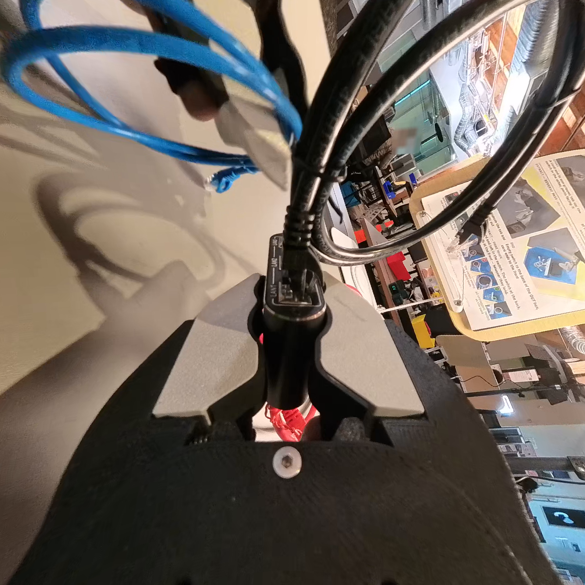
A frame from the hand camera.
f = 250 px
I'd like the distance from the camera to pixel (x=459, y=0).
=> 4.433 metres
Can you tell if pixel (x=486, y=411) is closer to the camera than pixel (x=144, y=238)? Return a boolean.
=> False
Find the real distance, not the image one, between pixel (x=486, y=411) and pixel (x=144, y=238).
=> 2.361 metres
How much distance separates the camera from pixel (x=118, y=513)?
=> 0.043 metres
